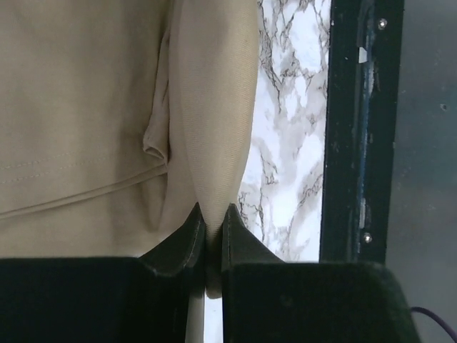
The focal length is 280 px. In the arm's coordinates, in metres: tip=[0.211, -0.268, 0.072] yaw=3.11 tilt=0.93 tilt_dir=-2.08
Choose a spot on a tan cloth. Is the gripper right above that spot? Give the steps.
Tan cloth: pixel (107, 167)
Where the gripper would land: (181, 197)
Error right in the picture ≈ -0.047 m
Error up in the picture ≈ 0.023 m
Picture right, in the arm's axes = (cos(yaw), sin(yaw)) = (cos(3.11), sin(3.11)) = (-1.000, 0.032)
Picture up, in the arm's axes = (-sin(yaw), cos(yaw)) = (-0.032, -1.000)
Move = error right × picture right + error up × picture up = -0.047 × (-1.000, 0.032) + 0.023 × (-0.032, -1.000) = (0.046, -0.025) m
Target = tip + move = (0.211, -0.268) + (0.046, -0.025) = (0.257, -0.293) m
Distance to move = √(0.046² + (-0.025)²) = 0.052 m
Lined up (within 0.02 m)? 0.052 ≥ 0.02, so no
